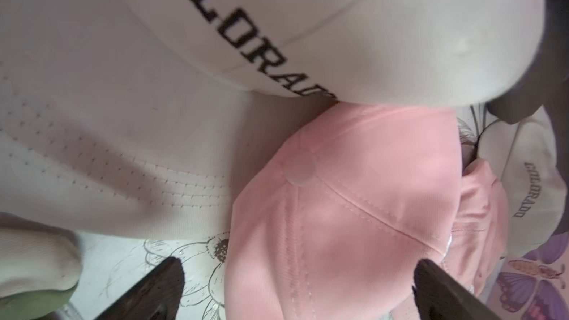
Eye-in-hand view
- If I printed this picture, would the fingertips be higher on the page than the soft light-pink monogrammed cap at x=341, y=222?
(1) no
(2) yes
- 1
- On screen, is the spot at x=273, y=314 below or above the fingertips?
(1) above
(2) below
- 2
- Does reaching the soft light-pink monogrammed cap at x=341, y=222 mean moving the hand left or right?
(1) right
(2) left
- 1
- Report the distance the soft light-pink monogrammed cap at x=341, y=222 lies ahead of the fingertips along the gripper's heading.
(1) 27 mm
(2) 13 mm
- 1
